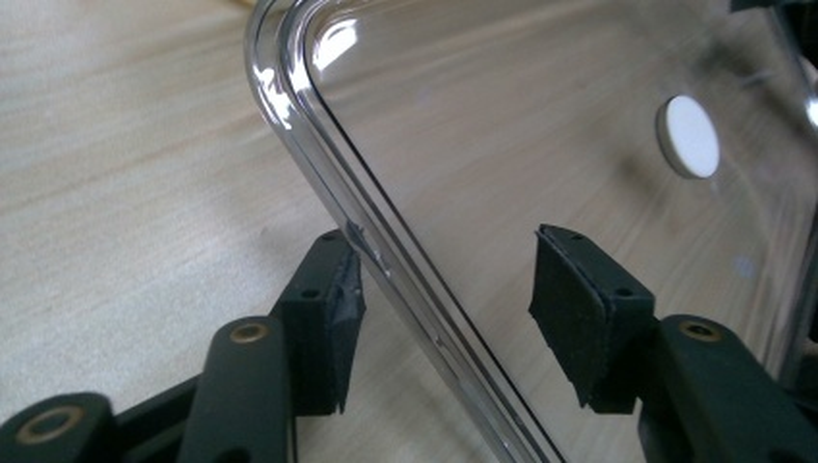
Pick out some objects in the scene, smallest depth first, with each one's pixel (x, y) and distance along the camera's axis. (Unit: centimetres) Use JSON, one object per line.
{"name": "clear plastic container", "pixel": [438, 136], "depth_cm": 15.2}
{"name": "white round disc", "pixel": [687, 136], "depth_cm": 22.9}

